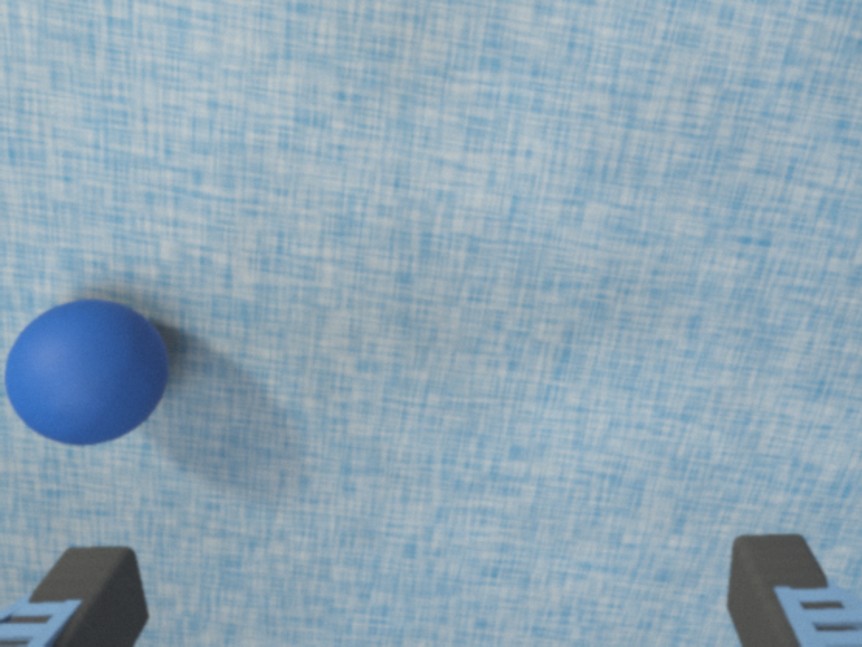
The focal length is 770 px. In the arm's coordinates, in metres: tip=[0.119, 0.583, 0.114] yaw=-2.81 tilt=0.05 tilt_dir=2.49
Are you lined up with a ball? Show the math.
Ball: pixel (87, 373)
Spot straight below the gripper: (455, 251)
Error right in the image ≈ -0.099 m
Error up in the image ≈ -0.018 m
Image right, in the arm's axes = (cos(yaw), sin(yaw)) = (cos(-2.81), sin(-2.81)) = (-0.946, -0.326)
Image up, in the arm's axes = (-sin(yaw), cos(yaw)) = (0.326, -0.946)
Move = error right × image right + error up × image up = -0.099 × (-0.946, -0.326) + (-0.018) × (0.326, -0.946) = (0.088, 0.049) m
Goal = tip + move = (0.119, 0.583) + (0.088, 0.049) = (0.207, 0.632) m
Length of the move = √(0.088² + 0.049²) = 0.101 m
Lined up (within 0.02 m)? 0.101 ≥ 0.02, so no
